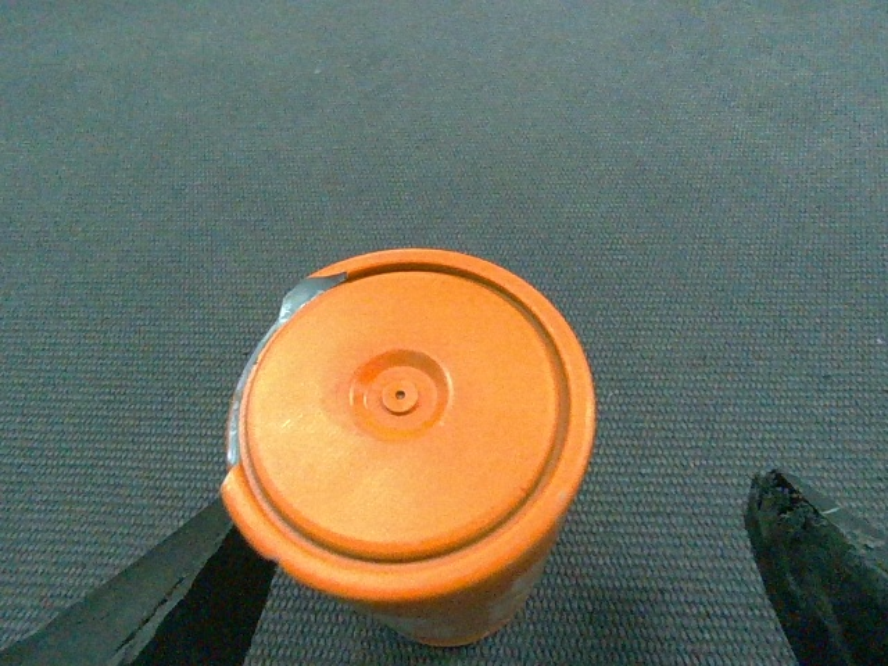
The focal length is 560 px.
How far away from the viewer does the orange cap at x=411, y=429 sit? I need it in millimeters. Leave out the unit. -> 65
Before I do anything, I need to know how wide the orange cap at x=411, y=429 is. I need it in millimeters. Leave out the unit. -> 43
